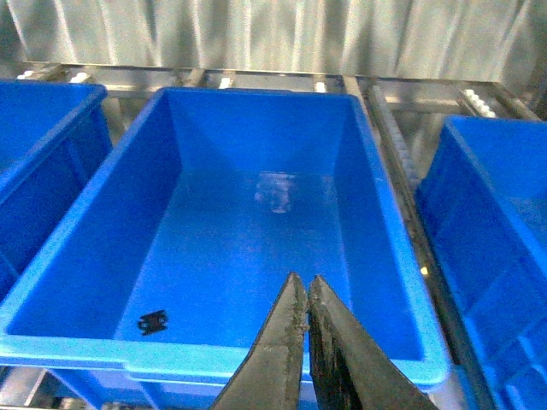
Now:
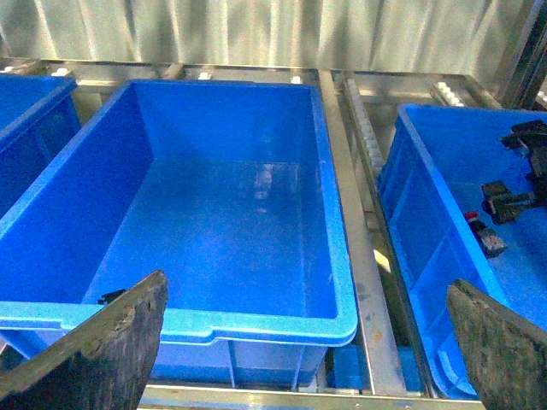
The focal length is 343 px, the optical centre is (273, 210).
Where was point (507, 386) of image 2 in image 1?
on the gripper
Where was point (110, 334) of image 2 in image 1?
on the gripper
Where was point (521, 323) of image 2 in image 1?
on the gripper
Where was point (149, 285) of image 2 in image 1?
on the gripper
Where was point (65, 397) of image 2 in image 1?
on the gripper
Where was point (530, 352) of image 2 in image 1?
on the gripper
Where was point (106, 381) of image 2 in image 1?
on the gripper
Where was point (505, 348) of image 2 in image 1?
on the gripper
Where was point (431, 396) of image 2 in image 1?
out of view
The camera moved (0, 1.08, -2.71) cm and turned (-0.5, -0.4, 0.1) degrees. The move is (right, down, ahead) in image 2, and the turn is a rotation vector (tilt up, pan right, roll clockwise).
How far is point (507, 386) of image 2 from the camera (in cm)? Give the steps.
In image 1: it moves with the camera, so can't triangulate
Depth: about 7.7 cm
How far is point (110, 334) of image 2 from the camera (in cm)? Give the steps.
In image 1: it moves with the camera, so can't triangulate
Depth: about 7.2 cm
